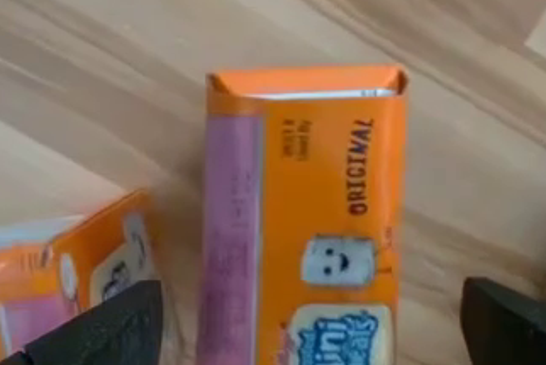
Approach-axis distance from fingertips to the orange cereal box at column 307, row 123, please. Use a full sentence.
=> Along the gripper's pointing direction, the orange cereal box at column 307, row 123 lies ahead of the fingertips by 0.5 centimetres.
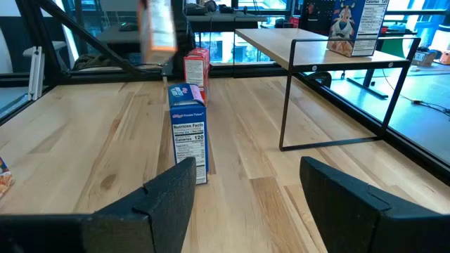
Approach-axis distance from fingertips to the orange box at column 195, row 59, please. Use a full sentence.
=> Along the gripper's pointing direction, the orange box at column 195, row 59 lies ahead of the fingertips by 38.3 centimetres.
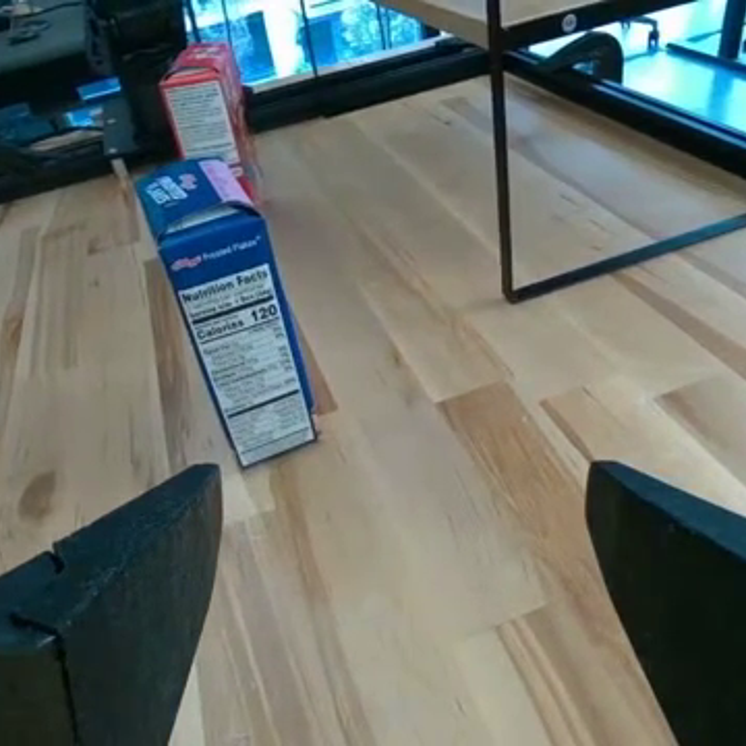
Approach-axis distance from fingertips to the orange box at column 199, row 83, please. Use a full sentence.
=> Along the gripper's pointing direction, the orange box at column 199, row 83 lies ahead of the fingertips by 37.6 centimetres.
